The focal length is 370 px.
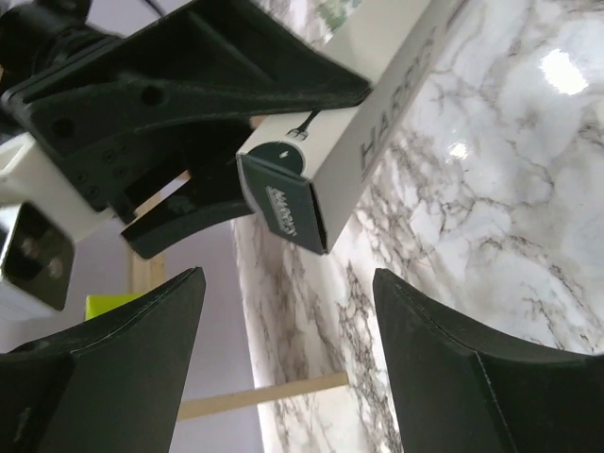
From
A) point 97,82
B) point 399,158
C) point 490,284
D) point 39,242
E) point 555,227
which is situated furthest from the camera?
point 399,158

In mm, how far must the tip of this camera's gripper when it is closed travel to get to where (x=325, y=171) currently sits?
45

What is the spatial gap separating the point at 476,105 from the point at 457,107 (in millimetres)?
19

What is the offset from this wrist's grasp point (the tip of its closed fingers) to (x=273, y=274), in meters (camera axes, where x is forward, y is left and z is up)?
(0.458, 0.045, -0.052)

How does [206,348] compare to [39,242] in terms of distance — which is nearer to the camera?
[39,242]

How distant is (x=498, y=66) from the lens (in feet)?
0.967

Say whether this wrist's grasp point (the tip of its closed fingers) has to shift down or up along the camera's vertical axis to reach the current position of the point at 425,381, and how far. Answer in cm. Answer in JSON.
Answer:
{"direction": "down", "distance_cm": 1.9}

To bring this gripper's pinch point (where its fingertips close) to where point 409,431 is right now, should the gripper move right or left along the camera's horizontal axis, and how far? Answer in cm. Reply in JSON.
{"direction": "right", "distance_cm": 3.6}

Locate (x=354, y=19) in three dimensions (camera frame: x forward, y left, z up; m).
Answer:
(0.175, -0.024, 0.101)

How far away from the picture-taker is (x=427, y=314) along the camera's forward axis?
0.096 meters

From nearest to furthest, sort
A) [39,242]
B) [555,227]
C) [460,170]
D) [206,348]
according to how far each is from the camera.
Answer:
[39,242], [555,227], [460,170], [206,348]

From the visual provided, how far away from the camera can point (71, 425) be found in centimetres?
6.7

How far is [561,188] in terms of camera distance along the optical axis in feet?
0.829

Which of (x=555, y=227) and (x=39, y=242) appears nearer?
(x=39, y=242)

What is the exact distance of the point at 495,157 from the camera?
0.964 ft

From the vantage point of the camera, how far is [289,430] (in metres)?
0.540

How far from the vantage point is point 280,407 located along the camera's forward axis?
0.565 m

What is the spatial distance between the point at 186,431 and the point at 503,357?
631 mm

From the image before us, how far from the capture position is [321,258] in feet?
1.614

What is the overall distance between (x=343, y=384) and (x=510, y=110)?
0.331 metres

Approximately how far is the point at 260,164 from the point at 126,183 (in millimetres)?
79

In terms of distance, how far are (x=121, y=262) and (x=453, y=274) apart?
556 millimetres

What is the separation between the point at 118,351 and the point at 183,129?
5.22 inches

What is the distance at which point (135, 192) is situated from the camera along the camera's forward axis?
7.66 inches

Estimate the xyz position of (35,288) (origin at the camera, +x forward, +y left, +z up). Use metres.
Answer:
(0.156, 0.115, -0.024)

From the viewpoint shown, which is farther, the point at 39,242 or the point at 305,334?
the point at 305,334

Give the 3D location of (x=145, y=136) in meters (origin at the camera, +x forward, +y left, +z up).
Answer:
(0.172, 0.074, 0.044)
